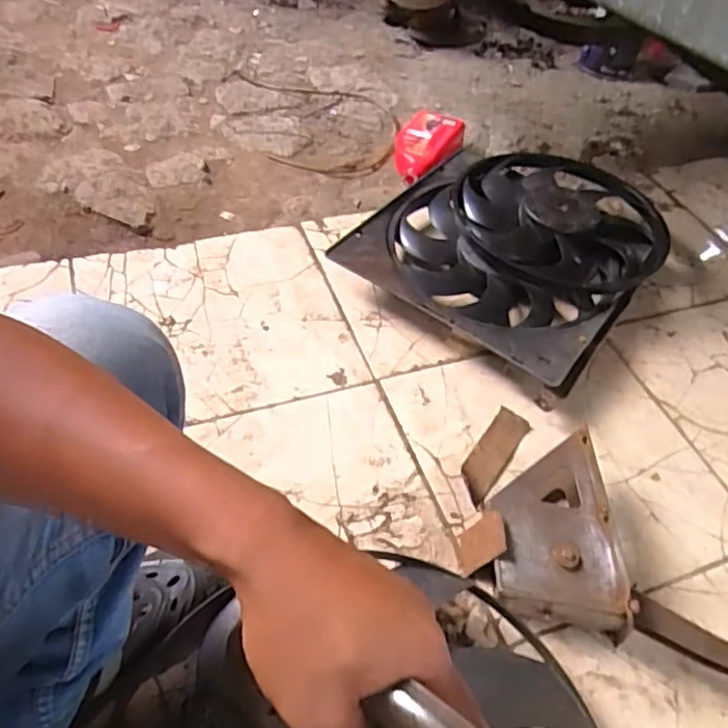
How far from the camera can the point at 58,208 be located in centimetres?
104.3

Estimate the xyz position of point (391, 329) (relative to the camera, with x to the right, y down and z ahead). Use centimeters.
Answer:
(4.4, -5.5, 98.0)

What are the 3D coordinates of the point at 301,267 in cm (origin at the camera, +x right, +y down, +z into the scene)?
(-10.8, -16.6, 105.3)

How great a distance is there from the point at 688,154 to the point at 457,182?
2.035 feet

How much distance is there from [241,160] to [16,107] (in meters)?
0.430

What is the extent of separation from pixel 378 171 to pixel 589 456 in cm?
73.2

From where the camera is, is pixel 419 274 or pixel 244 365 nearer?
pixel 244 365

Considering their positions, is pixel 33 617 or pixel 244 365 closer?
pixel 33 617

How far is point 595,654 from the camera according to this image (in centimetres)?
68.6

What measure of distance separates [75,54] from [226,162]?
19.53 inches

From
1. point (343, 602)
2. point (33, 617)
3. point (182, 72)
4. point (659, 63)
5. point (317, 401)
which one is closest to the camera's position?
point (343, 602)

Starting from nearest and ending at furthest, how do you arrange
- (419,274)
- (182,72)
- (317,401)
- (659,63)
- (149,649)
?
(149,649)
(317,401)
(419,274)
(182,72)
(659,63)

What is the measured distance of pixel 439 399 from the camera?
2.939 ft

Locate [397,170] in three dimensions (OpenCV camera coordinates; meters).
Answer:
(0.067, -0.382, 1.211)

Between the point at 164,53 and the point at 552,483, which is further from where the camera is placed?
the point at 164,53

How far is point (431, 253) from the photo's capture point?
1.042m

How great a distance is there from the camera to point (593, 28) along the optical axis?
3.716ft

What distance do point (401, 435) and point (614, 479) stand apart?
0.968ft

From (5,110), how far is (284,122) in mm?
529

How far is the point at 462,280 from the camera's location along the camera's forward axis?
1009 millimetres

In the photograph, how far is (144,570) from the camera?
644mm

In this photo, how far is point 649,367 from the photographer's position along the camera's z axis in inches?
37.99

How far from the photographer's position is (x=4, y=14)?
141.2cm
